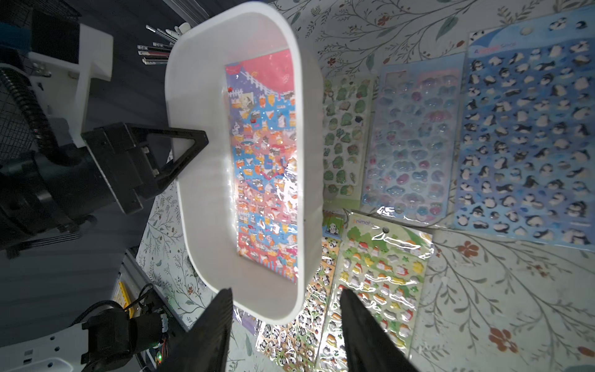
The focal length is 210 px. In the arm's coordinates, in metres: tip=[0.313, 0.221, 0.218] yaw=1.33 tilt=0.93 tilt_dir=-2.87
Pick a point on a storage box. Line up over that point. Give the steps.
Storage box: pixel (205, 209)
Where the gripper would land: (379, 272)
Offset right in the image ≈ -0.163 m
Offset up in the image ≈ 0.067 m
Image right, in the arm's axes = (cos(yaw), sin(yaw)) = (cos(1.33), sin(1.33)) = (0.238, 0.971)
Image up, in the arm's axes = (-sin(yaw), cos(yaw)) = (-0.971, 0.238)
Move = offset right × image right + offset up × image up = -0.163 × (0.238, 0.971) + 0.067 × (-0.971, 0.238) = (-0.104, -0.142) m
New position = tip + move = (0.313, 0.221) + (-0.104, -0.142) = (0.209, 0.079) m
Distance to move = √((-0.104)² + (-0.142)²) = 0.176 m
Lined up to begin with (within 0.02 m)? 0.176 ≥ 0.02, so no
